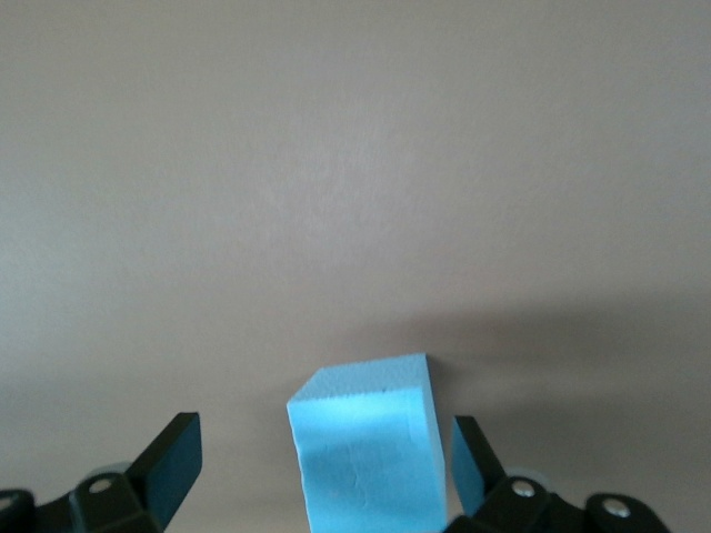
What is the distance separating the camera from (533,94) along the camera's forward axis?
0.719 ft

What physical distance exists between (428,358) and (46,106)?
27.8 cm

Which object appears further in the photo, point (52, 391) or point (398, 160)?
point (52, 391)

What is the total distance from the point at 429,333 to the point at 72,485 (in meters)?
0.246

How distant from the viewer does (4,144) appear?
271 mm

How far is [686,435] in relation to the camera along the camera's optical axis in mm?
212

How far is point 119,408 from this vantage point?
0.263 meters

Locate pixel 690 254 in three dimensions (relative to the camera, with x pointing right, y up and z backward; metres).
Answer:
(0.163, 0.007, -0.209)

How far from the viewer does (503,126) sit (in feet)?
0.728

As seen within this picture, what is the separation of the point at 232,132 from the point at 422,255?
12.8 centimetres

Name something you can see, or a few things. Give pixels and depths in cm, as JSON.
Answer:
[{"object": "blue block", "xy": [367, 450], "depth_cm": 16.7}]

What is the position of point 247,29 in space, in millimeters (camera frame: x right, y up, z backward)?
(-63, 135, -241)

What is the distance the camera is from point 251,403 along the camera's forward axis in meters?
0.248

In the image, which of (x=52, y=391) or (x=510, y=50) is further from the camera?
(x=52, y=391)

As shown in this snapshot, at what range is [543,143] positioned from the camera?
219mm

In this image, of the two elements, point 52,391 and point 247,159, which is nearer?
point 247,159

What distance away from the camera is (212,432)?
0.253m

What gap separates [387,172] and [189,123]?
0.120 metres
